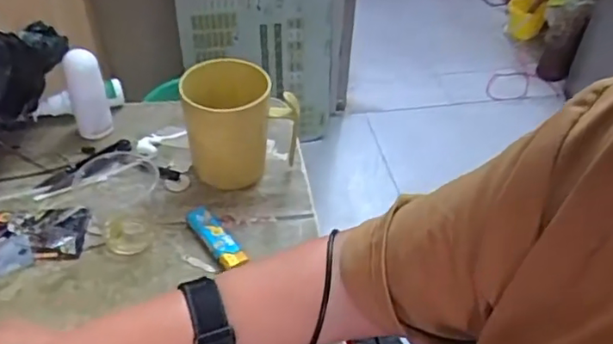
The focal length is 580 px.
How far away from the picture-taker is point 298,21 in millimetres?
1573

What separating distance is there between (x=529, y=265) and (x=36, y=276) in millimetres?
413

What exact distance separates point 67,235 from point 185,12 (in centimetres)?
99.2

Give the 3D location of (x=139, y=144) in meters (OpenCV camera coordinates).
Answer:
(-0.178, -0.030, 0.613)

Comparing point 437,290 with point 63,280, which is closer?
point 437,290

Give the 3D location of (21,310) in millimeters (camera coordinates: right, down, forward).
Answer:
(-232, 113, 472)

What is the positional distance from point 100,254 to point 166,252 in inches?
2.33

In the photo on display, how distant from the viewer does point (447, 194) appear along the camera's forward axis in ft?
1.078

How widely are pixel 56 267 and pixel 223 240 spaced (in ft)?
0.483

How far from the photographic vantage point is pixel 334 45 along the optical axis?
171.4 cm

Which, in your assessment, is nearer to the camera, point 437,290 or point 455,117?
point 437,290

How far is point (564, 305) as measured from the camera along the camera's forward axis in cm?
24.9

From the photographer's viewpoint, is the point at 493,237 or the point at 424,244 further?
the point at 424,244

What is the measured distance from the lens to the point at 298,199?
581 millimetres

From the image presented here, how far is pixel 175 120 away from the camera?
2.181 ft

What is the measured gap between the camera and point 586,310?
0.239m

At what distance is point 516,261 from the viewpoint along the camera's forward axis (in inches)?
10.81

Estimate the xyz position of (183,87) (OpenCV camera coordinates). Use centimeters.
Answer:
(-11.4, -7.9, 53.7)

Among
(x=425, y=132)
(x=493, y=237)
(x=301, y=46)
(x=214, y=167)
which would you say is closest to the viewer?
(x=493, y=237)

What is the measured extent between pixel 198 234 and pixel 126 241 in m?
0.065

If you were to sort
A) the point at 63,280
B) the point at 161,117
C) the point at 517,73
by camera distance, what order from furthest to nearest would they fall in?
1. the point at 517,73
2. the point at 161,117
3. the point at 63,280

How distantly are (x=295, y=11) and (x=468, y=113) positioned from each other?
69.5cm

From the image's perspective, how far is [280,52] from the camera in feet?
5.227
